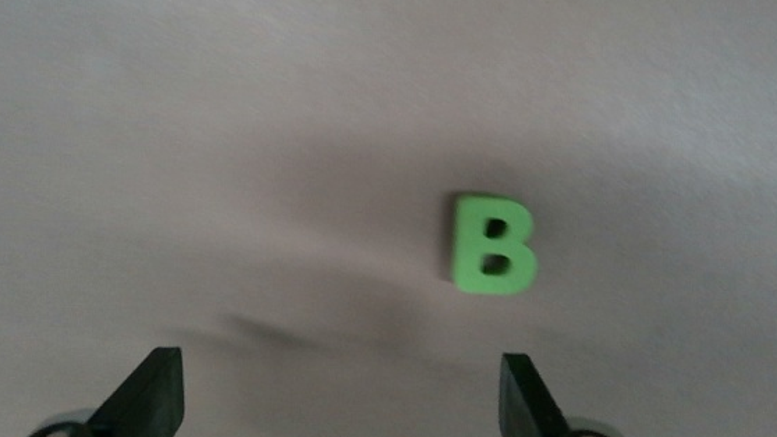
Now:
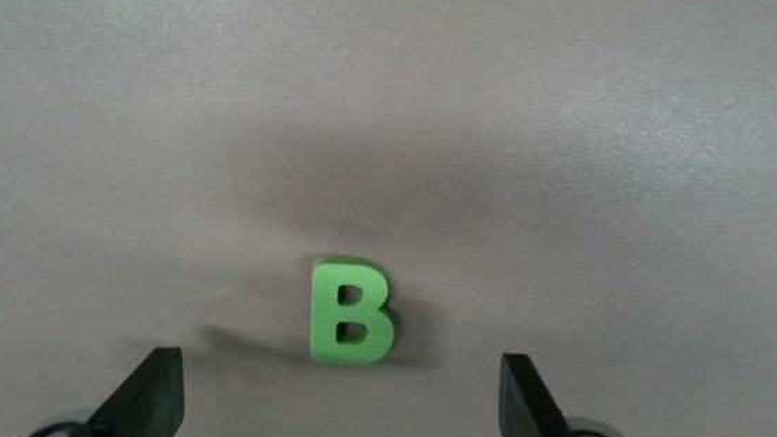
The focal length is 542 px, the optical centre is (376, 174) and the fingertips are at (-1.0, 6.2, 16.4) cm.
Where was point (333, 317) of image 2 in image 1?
[479, 248]
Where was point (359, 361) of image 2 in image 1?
[502, 293]
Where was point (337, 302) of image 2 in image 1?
[483, 235]
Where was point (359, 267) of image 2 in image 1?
[504, 203]
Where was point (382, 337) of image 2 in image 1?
[526, 271]
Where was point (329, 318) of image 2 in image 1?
[475, 249]
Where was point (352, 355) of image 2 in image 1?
[495, 287]
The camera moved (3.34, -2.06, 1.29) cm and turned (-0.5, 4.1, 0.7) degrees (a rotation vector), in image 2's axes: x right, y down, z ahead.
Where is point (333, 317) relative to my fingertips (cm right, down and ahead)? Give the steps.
Match in image 1: (479, 248)
Lens distortion: small
Corrected for the turn = (479, 248) rotated by (0.5, -4.1, -0.7) degrees = (440, 241)
Parallax in x = 440 − 333 = 107 px
Pixels from centre = 440 − 376 = 64 px
Depth = (focal length × move right − pixels from centre × move ahead) / parallax = (542 × 3.34 − 64 × 1.29) / 107 = (1810.28 − 82.56) / 107 = 1727.72 / 107 = 16.1 cm
Right of the camera = (x − centre x) × depth / focal length = (333 − 376) × 16.1 / 542 = -1.3 cm
Down from the camera = (y − centre y) × depth / focal length = (317 − 174) × 16.1 / 542 = 4.2 cm
Offset = (right, down, depth) − fingertips = (-1.3, 4.2, 16.1) − (-1.0, 6.2, 16.4) = (-0.3, -2.0, -0.3) cm
Between the fingers? no
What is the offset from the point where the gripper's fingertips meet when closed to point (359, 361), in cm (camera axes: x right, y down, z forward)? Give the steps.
Match in image 1: (502, 293)
Lens distortion: small
Corrected for the turn = (502, 293) rotated by (0.5, -4.1, -0.7) degrees = (463, 285)
Parallax in x = 463 − 359 = 104 px
Pixels from centre = 463 − 376 = 87 px
Depth = (focal length × move right − pixels from centre × move ahead) / parallax = (542 × 3.34 − 87 × 1.29) / 104 = (1810.28 − 112.23) / 104 = 1698.05 / 104 = 16.3 cm
Right of the camera = (x − centre x) × depth / focal length = (359 − 376) × 16.3 / 542 = -0.5 cm
Down from the camera = (y − centre y) × depth / focal length = (361 − 174) × 16.3 / 542 = 5.6 cm
Offset = (right, down, depth) − fingertips = (-0.5, 5.6, 16.3) − (-1.0, 6.2, 16.4) = (0.5, -0.6, -0.1) cm
Between the fingers? yes
